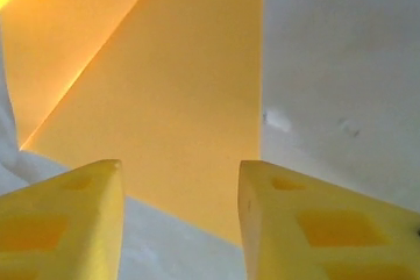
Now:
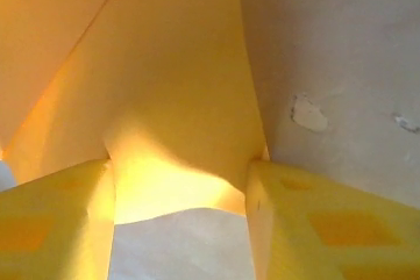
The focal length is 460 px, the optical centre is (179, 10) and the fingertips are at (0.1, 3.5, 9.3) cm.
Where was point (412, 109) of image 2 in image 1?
[353, 117]
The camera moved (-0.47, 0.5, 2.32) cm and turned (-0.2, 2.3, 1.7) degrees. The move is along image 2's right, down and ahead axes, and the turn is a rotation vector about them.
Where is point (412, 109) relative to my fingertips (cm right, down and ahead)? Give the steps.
Match in image 1: (353, 117)
Lens distortion: small
Without the rotation = (353, 117) rotated by (0.2, -2.3, -1.7) degrees = (335, 109)
Parallax in x = 335 − 412 = -77 px
Pixels from centre = 335 − 179 = 156 px
Depth = (focal length × move right − pixels from centre × move ahead) / parallax = (460 × (-0.47) − 156 × 2.32) / (-77) = (-216.2 − 361.92) / (-77) = -578.12 / (-77) = 7.5 cm
Right of the camera = (x − centre x) × depth / focal length = (412 − 179) × 7.5 / 460 = 3.8 cm
Down from the camera = (y − centre y) × depth / focal length = (109 − 10) × 7.5 / 460 = 1.6 cm
Offset = (right, down, depth) − fingertips = (3.8, 1.6, 7.5) − (0.1, 3.5, 9.3) = (3.7, -1.9, -1.8) cm
Would closing now pinch that exact spot? no
